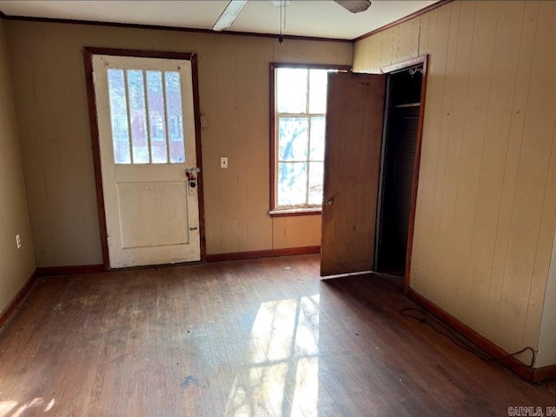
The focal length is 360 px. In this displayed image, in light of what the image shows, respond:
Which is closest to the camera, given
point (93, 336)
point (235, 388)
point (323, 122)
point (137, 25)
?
point (235, 388)

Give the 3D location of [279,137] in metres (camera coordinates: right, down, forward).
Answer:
(0.02, -0.80, 4.11)

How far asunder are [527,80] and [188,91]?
284cm

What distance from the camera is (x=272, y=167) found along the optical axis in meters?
4.09

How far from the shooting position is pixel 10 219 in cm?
306

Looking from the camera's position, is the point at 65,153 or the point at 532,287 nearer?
the point at 532,287

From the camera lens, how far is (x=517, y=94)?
7.13 feet

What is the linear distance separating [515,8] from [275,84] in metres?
2.30

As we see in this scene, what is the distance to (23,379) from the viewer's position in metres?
2.18

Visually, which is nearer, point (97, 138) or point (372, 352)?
point (372, 352)

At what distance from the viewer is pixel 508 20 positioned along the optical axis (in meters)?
2.20

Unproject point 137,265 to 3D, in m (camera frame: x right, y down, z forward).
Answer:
(-1.50, 0.61, 3.88)

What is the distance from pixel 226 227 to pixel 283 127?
1285 mm

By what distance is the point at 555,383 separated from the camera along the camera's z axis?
7.14ft

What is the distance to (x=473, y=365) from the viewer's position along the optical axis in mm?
2342

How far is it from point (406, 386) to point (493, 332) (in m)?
0.78

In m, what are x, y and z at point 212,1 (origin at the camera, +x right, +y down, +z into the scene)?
(-0.49, -1.56, 2.75)

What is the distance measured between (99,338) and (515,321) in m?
2.79

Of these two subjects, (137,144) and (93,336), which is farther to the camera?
(137,144)

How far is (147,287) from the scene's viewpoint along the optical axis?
3.44 meters

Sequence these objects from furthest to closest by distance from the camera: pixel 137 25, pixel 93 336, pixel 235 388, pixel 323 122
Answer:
pixel 323 122
pixel 137 25
pixel 93 336
pixel 235 388

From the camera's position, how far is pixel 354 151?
3.55 meters

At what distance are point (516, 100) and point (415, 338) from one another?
171 cm
